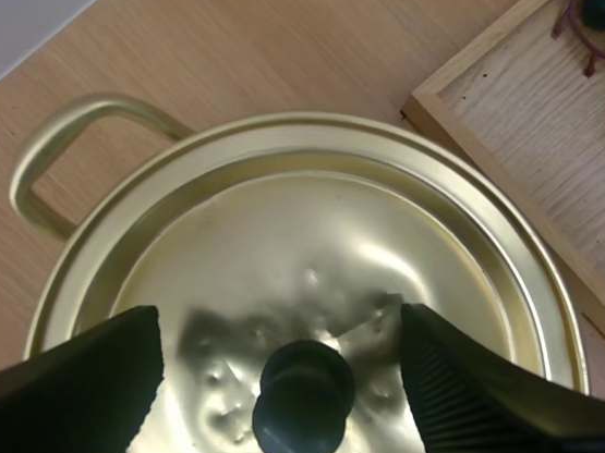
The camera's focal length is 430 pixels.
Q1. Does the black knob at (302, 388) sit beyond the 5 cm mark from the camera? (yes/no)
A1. yes

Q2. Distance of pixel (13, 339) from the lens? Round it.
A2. I'd estimate 21 cm.

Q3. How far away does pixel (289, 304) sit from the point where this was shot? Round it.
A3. The camera is 13 cm from pixel (289, 304).

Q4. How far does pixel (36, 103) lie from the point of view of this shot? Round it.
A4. Depth: 22 cm.

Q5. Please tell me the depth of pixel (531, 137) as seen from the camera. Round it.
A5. 19 cm, roughly.

